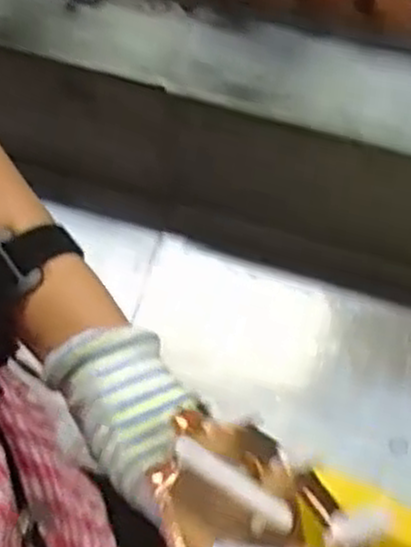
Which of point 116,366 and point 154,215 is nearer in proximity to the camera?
point 116,366

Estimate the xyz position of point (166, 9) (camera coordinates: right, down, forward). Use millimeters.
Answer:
(-34, -233, 687)

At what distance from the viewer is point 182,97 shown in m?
0.656

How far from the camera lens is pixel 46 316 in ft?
1.257

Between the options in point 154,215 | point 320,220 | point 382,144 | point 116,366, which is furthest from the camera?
point 154,215

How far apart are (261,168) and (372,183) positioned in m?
0.100

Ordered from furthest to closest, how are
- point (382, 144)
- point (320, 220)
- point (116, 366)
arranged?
point (320, 220) → point (382, 144) → point (116, 366)

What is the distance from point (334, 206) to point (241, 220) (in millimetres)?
113

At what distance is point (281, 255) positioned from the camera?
2.652 ft

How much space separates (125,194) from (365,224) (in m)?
0.252

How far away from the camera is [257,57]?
0.658 meters

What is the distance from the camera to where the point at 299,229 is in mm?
762

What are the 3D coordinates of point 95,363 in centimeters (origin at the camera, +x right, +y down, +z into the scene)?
(-4.9, 3.9, 36.0)

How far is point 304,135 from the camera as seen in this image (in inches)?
24.86

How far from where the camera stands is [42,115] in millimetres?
768

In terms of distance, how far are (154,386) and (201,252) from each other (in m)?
0.429

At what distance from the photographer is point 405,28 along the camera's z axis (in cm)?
63.2

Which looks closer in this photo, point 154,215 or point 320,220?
point 320,220

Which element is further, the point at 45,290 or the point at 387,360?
the point at 387,360

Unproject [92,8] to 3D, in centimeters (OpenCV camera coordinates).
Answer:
(-10.1, -23.7, 69.7)

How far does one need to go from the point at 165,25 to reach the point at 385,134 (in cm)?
21.6

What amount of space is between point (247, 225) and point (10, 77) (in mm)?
268

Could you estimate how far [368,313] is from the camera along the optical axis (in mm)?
757
